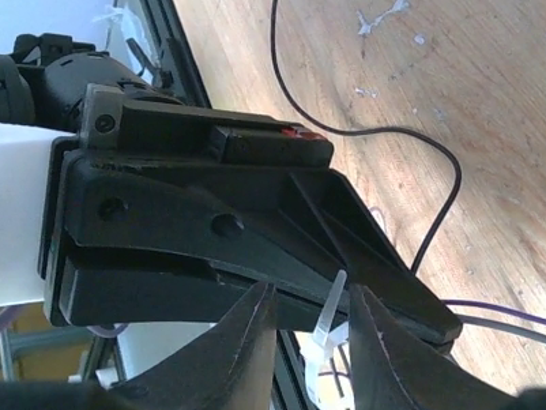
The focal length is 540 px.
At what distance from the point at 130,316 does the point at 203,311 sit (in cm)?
2.3

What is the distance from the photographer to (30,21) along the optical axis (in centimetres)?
72.6

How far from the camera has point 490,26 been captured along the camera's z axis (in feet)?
0.722

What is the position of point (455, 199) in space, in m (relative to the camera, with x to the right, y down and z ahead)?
(0.085, -0.003, 0.242)

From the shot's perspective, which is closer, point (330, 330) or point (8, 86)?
point (330, 330)

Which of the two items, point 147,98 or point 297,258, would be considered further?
point 147,98

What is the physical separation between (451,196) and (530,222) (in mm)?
43

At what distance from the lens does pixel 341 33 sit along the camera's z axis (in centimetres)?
31.3

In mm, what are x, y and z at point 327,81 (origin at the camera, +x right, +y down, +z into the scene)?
(34, -75, 327)

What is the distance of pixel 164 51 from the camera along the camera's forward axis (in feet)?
1.806

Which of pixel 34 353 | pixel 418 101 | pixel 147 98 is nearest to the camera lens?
pixel 147 98

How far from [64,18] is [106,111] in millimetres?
651

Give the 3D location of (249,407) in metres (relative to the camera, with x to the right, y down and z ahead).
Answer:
(-0.004, 0.038, 0.100)

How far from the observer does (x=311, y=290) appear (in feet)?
0.529

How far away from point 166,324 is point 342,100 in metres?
0.407

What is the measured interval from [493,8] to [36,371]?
11.256 feet

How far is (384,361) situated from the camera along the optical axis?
0.287 ft

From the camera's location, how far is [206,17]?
0.485 meters

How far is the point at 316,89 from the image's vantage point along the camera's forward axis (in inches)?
13.31

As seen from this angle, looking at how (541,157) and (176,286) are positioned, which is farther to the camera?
(541,157)

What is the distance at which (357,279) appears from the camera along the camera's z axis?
16.3 centimetres

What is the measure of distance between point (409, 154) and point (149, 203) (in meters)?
0.153

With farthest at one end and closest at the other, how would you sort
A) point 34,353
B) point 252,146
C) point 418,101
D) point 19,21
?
point 34,353
point 19,21
point 418,101
point 252,146
